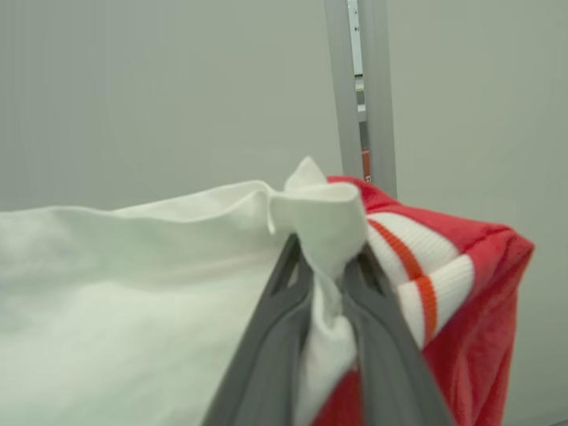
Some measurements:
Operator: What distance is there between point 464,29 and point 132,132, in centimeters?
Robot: 47
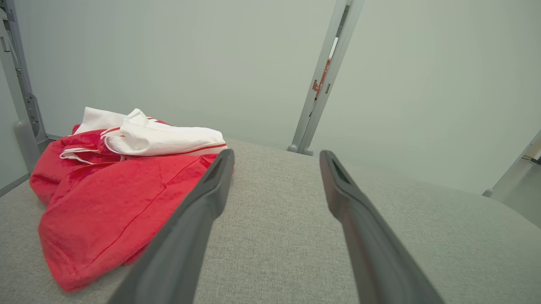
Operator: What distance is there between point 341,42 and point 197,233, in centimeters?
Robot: 73
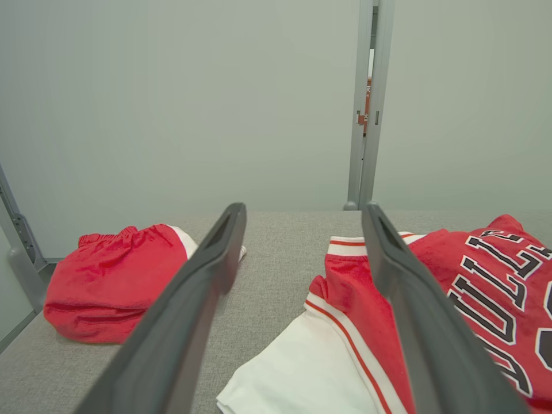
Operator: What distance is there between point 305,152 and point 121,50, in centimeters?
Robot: 50
